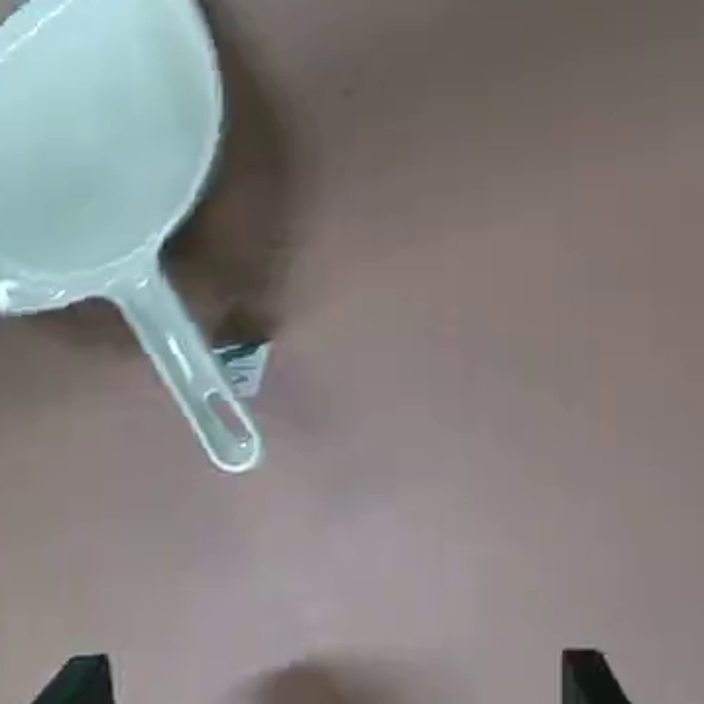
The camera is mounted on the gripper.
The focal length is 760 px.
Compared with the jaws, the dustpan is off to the left.
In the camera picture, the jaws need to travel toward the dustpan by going up.
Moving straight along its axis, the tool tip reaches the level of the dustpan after 0.33 meters.
